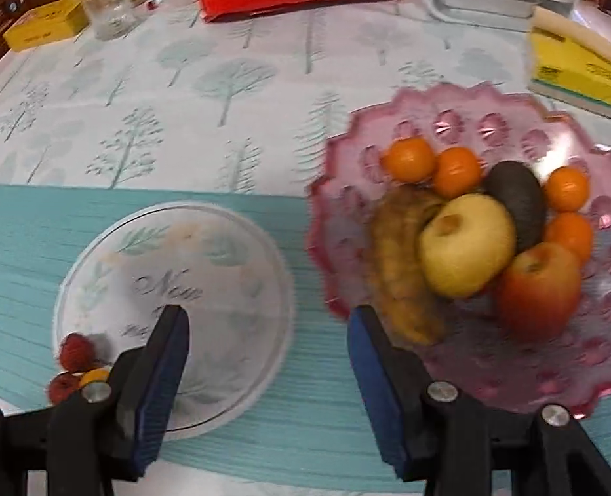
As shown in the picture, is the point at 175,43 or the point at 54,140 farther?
the point at 175,43

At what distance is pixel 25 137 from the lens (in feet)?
1.381

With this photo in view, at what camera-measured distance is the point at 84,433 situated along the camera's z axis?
6.3 cm

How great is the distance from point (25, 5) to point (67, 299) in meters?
1.747

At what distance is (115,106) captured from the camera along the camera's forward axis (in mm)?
432

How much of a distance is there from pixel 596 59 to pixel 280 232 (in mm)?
434

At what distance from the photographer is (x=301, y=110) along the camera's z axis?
402 mm

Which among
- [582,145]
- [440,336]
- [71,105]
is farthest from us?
[71,105]

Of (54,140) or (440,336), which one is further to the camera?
(54,140)

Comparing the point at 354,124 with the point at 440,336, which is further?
the point at 354,124

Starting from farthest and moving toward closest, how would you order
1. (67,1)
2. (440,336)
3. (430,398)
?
(67,1)
(440,336)
(430,398)

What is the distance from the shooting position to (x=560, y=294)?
0.215m

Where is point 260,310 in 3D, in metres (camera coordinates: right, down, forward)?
(-0.033, 0.046, 0.294)

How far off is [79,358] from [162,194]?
17.1 cm

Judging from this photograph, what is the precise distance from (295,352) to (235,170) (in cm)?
18.2

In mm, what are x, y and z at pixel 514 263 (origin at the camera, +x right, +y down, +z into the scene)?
(142, 13, 245)

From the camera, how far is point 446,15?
479mm

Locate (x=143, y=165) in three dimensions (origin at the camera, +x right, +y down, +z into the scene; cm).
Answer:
(-16.4, -8.2, 37.7)

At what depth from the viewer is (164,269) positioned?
0.314 metres

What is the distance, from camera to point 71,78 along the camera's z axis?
48.4 cm

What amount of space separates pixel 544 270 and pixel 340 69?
1.075ft

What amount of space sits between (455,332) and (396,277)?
0.069 meters

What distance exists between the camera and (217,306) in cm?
29.7
